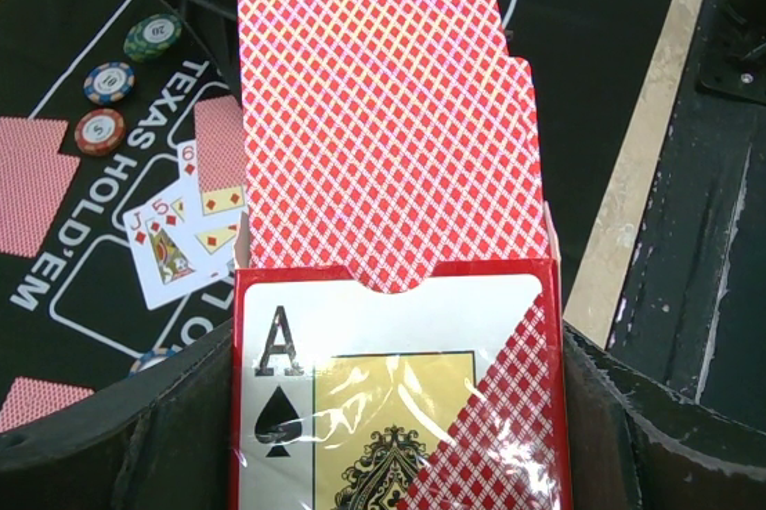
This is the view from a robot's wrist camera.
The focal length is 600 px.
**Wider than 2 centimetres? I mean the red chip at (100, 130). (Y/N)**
Y

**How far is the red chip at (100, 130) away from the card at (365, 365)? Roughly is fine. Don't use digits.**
forty-six centimetres

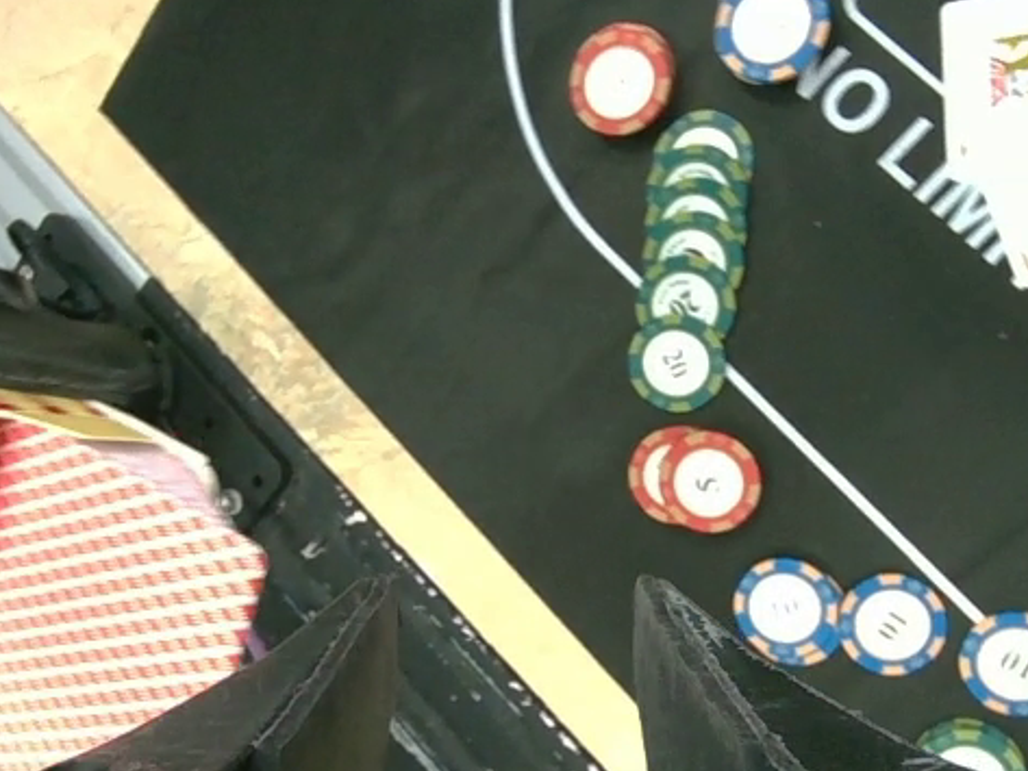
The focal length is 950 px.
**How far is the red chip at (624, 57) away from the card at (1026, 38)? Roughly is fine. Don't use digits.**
fourteen centimetres

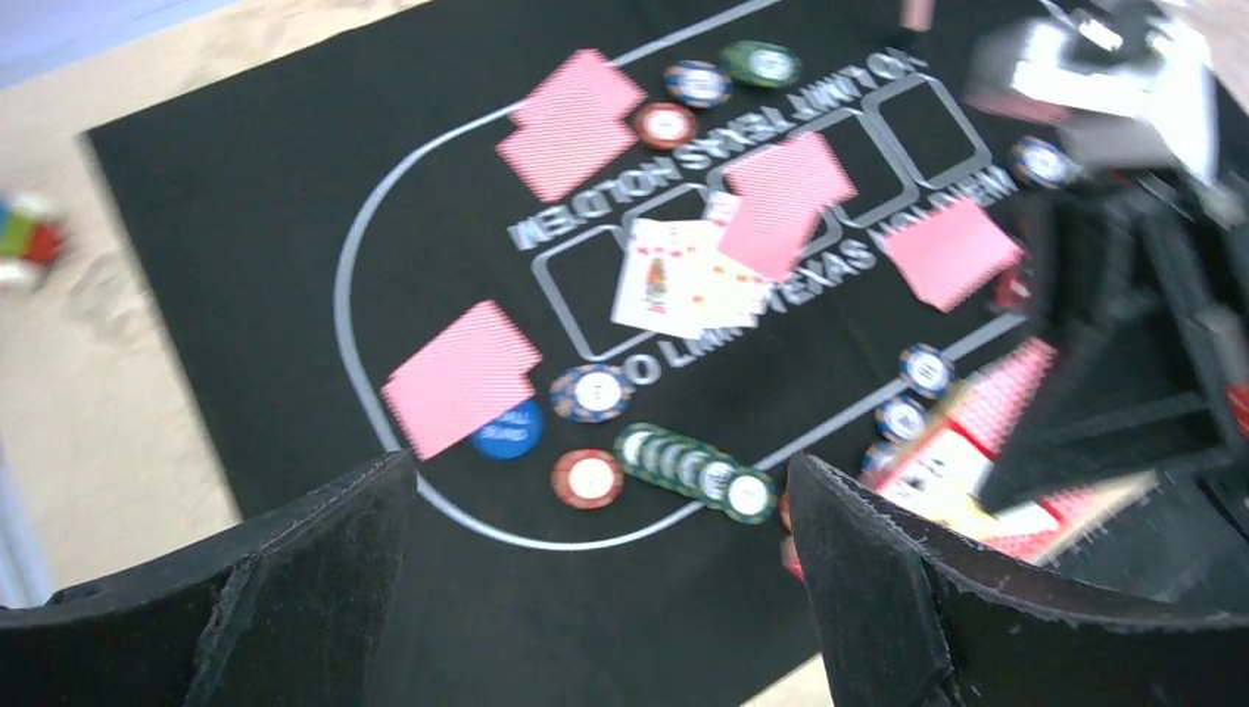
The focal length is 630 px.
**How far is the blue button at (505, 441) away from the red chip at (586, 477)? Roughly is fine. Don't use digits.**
six centimetres

